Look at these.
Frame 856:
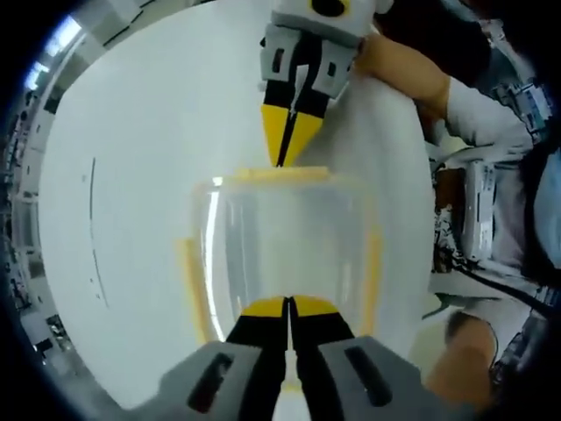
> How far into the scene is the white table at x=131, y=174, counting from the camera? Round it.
Roughly 0.19 meters.
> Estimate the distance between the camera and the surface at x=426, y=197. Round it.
Somewhere near 0.20 meters.
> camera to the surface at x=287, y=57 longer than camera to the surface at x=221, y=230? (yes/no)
no
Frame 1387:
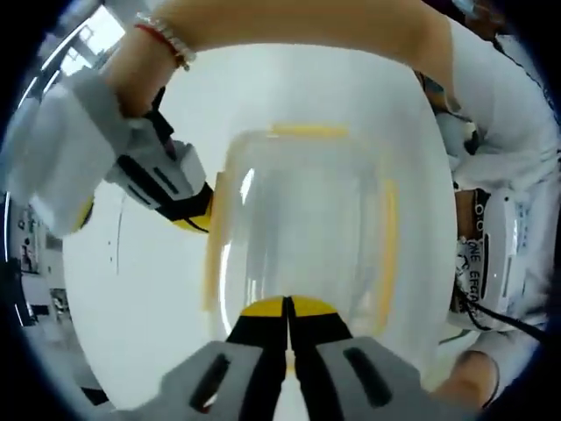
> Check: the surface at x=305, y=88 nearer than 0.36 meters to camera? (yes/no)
yes
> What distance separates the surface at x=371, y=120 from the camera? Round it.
Around 0.22 meters.
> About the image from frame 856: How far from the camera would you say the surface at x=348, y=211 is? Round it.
Approximately 0.20 meters.
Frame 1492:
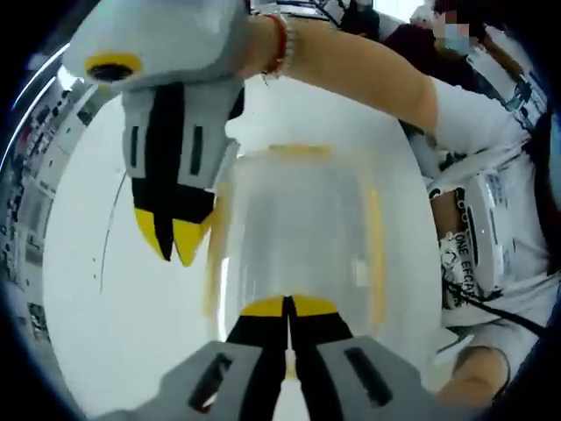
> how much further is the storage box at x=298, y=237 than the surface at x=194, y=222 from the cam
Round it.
0.12 meters, approximately.
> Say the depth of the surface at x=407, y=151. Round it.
Looks like 0.27 meters.
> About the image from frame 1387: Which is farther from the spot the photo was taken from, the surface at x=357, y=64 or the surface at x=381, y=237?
The surface at x=357, y=64 is deeper.
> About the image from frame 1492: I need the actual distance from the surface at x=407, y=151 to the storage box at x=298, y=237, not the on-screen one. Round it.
~0.26 meters
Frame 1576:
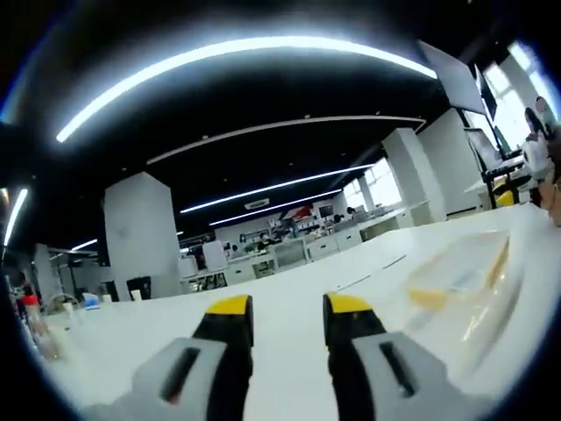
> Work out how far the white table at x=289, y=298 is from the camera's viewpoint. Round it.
Looks like 0.53 meters.
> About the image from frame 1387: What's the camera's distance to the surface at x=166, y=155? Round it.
0.09 meters from the camera.
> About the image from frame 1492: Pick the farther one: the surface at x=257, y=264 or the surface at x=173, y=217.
The surface at x=257, y=264 lies farther out.
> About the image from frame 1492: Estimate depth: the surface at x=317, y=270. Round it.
I'd estimate 0.20 meters.
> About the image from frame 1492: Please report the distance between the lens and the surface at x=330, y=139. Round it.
Close to 0.28 meters.
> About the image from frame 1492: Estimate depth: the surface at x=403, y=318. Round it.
The surface at x=403, y=318 sits about 0.17 meters away.
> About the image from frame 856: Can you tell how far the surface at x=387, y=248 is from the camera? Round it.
Its depth is about 0.20 meters.
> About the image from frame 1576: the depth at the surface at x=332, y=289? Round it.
Roughly 0.50 meters from the viewpoint.
